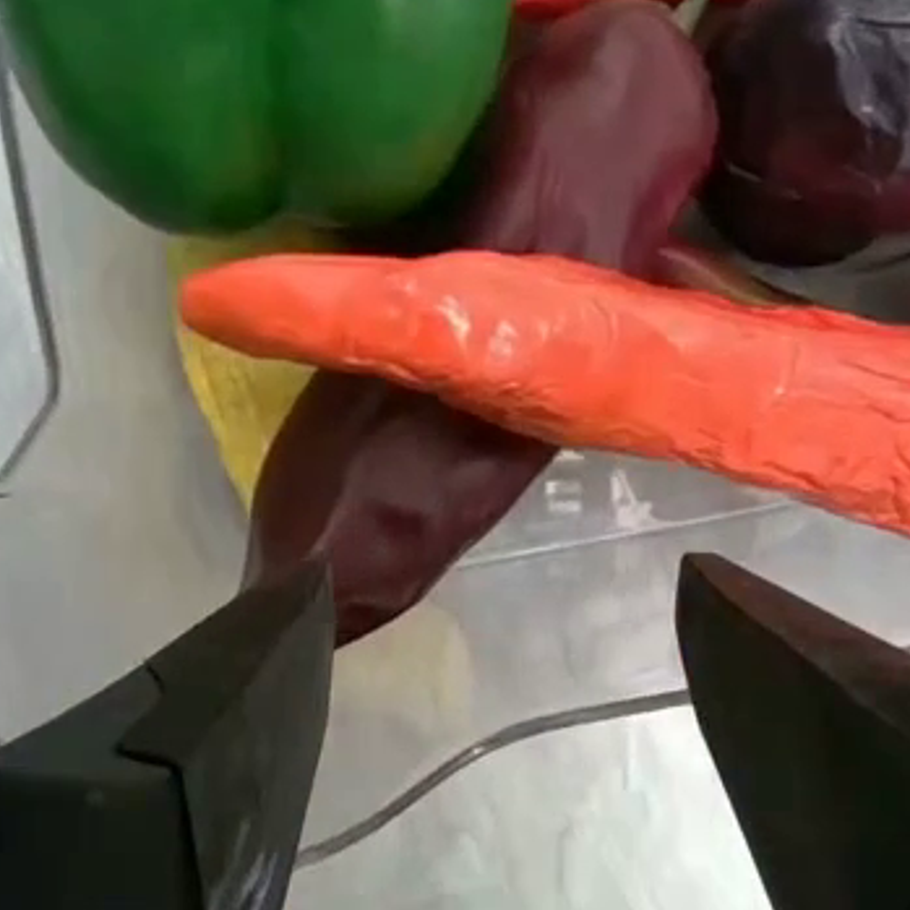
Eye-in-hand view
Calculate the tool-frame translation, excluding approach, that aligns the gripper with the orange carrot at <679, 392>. It's 2.4 centimeters right and 2.3 centimeters up in the gripper's frame.
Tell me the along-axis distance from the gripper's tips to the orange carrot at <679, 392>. Close to 1.5 centimeters.
